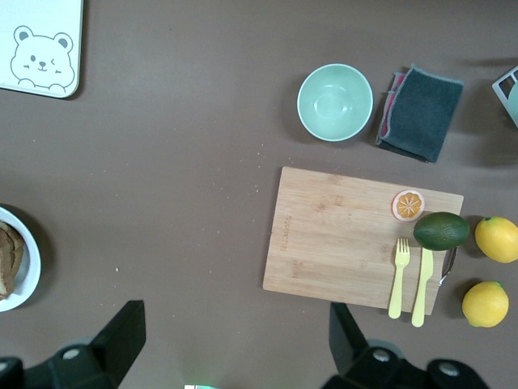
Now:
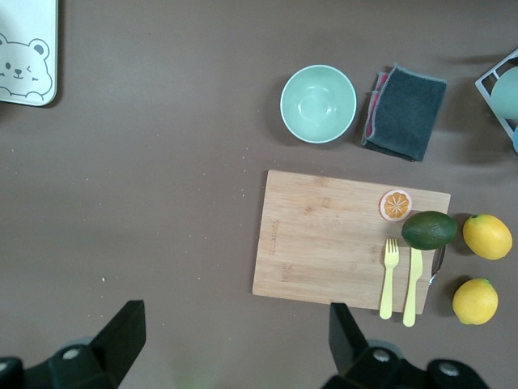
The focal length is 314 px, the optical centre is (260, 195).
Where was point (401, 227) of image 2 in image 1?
[412, 227]
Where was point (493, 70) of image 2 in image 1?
[511, 73]
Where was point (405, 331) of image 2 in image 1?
[413, 331]
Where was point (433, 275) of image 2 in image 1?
[443, 277]
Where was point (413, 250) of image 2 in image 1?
[424, 251]
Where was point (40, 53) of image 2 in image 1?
[64, 46]
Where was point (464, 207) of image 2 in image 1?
[477, 209]
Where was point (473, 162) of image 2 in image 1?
[487, 165]
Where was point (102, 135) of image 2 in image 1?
[121, 128]
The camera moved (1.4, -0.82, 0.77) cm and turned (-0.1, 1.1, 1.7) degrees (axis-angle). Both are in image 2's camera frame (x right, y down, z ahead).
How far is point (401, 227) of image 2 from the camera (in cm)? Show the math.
Match in image 1: (412, 227)
Lens distortion: small
Corrected for the turn = (412, 227) rotated by (0.1, -1.1, -1.7) degrees = (405, 222)
Disparity in y = 222 - 227 = -5 px, too small to triangulate
Depth ≈ 56.4 cm
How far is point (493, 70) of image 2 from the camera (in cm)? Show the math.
Match in image 1: (511, 73)
Lens distortion: small
Corrected for the turn = (511, 73) rotated by (0.1, -1.1, -1.7) degrees = (498, 67)
Disparity in x = 498 - 493 = 5 px, too small to triangulate
Depth ≈ 52.1 cm
